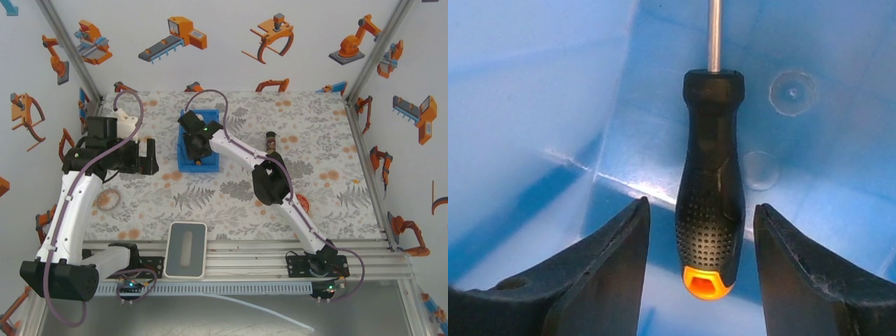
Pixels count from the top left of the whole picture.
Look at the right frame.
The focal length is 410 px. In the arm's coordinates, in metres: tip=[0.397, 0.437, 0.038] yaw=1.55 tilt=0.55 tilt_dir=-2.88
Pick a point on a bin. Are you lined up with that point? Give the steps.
Bin: pixel (505, 66)
Where the gripper would land: (700, 210)
Gap right in the image ≈ -0.032 m
Gap up in the image ≈ 0.057 m
Image right, in the arm's axes = (cos(yaw), sin(yaw)) = (cos(1.55), sin(1.55)) = (0.021, 1.000)
Image up, in the arm's axes = (-sin(yaw), cos(yaw)) = (-1.000, 0.021)
Move = gap right × image right + gap up × image up = -0.032 × (0.021, 1.000) + 0.057 × (-1.000, 0.021) = (-0.058, -0.031) m
New position = tip + move = (0.397, 0.437) + (-0.058, -0.031) = (0.339, 0.406) m
Distance to move = √((-0.058)² + (-0.031)²) = 0.066 m
Lined up (within 0.02 m)? 0.066 ≥ 0.02, so no
